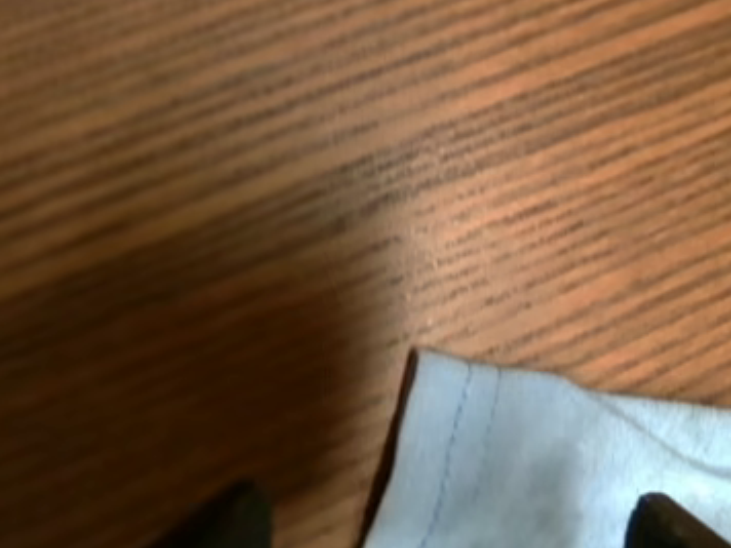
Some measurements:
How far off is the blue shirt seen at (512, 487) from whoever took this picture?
11.7cm
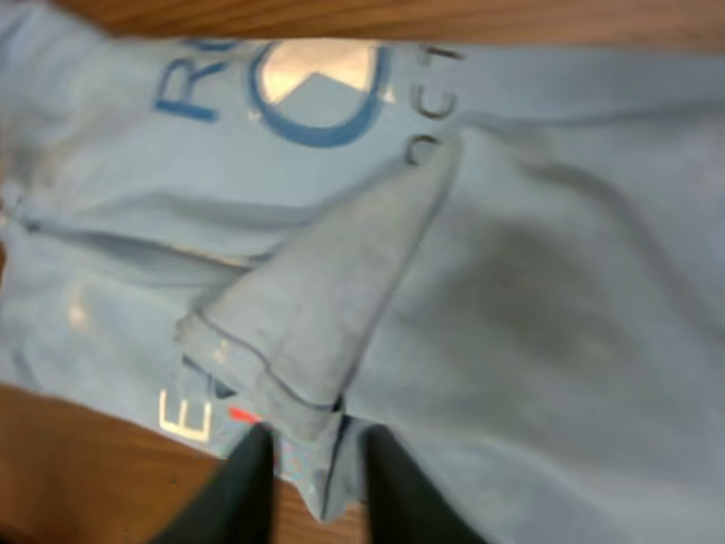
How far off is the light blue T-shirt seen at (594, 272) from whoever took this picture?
18.6cm
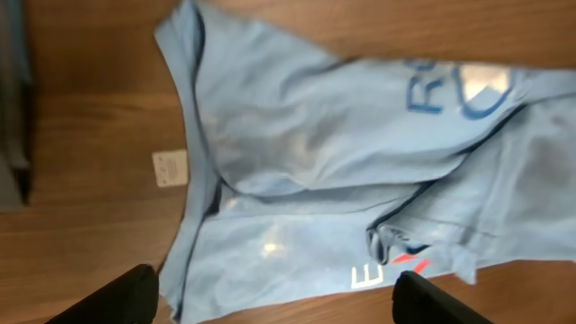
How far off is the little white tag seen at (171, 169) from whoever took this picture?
24.0cm
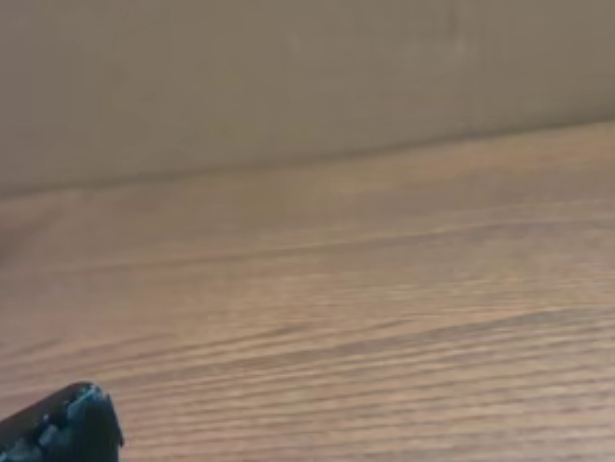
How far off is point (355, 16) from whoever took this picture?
59.4cm
